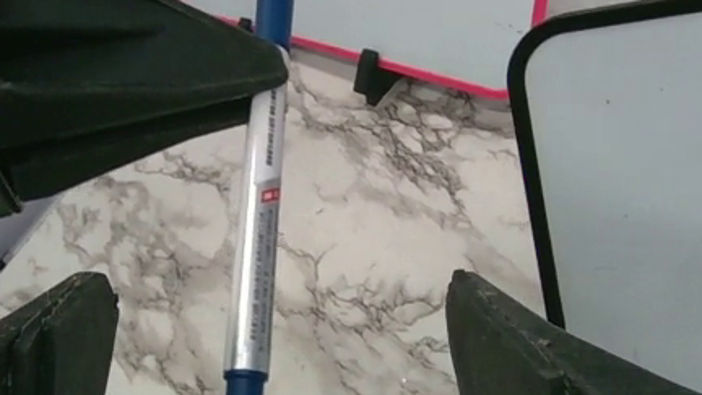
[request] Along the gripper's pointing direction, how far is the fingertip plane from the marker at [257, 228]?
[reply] About 2.5 centimetres.
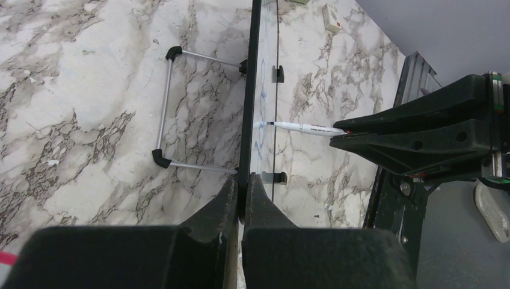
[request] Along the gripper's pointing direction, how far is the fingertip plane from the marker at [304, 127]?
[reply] About 10.4 centimetres.
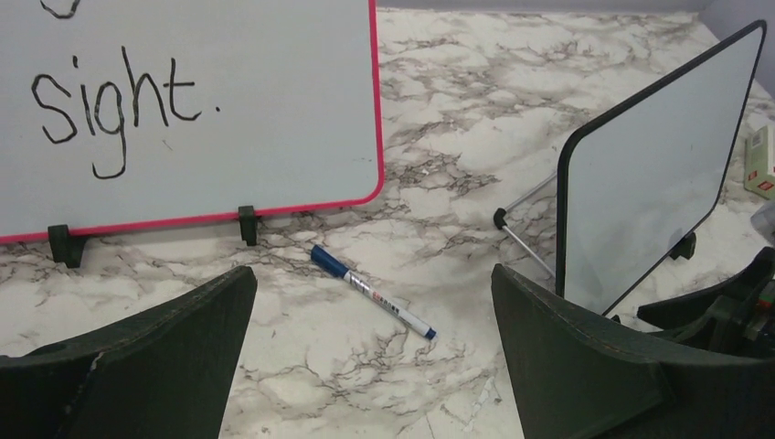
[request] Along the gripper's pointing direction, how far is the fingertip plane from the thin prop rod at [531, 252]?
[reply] About 16.6 centimetres.
